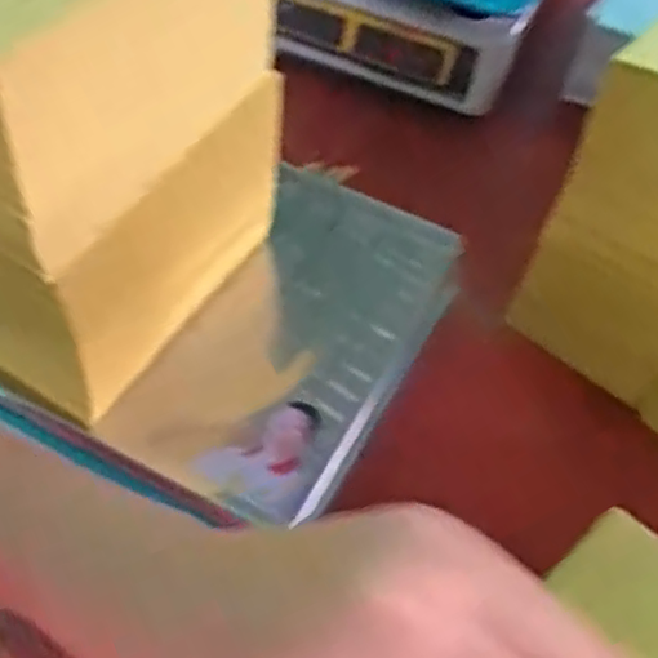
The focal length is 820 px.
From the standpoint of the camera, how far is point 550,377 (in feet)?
1.917

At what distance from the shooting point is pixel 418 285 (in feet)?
1.558

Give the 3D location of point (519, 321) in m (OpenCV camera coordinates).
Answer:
(0.131, -0.003, 0.580)

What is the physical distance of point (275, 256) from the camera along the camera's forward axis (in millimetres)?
507

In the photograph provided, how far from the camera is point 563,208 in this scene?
1.722ft

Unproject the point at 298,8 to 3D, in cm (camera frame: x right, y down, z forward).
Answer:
(-2.6, -24.9, 67.6)

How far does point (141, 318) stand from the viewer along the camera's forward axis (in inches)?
16.46

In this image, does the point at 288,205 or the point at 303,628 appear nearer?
the point at 303,628

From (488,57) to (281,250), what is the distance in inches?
11.07

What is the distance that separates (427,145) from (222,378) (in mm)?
377

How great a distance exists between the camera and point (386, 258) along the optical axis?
0.483m

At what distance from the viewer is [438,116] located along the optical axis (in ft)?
2.416

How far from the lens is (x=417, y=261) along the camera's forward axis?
0.485m

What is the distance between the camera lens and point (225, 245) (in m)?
0.455

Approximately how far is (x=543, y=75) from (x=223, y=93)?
42.4cm

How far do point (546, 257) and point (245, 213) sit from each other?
207mm

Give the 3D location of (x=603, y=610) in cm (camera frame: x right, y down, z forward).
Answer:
(12.9, 13.5, 38.4)

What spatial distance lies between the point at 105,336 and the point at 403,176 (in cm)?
42.0

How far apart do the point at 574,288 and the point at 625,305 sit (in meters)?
0.033
